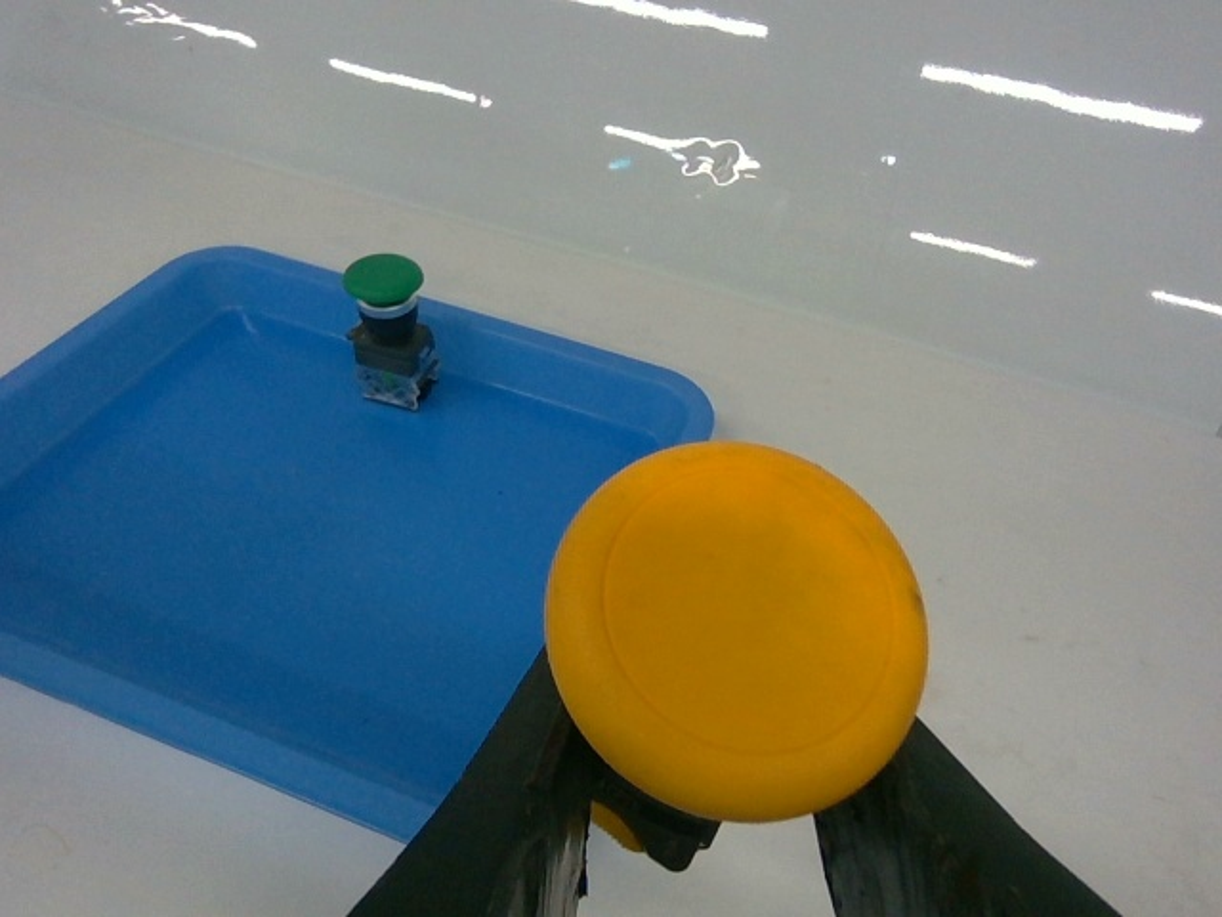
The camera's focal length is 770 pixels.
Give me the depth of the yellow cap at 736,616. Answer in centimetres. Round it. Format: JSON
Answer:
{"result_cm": 7}
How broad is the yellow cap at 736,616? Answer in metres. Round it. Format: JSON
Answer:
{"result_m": 0.04}
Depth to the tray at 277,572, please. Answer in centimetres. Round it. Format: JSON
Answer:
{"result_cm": 34}
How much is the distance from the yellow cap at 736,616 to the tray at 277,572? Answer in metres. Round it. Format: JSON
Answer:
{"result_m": 0.32}
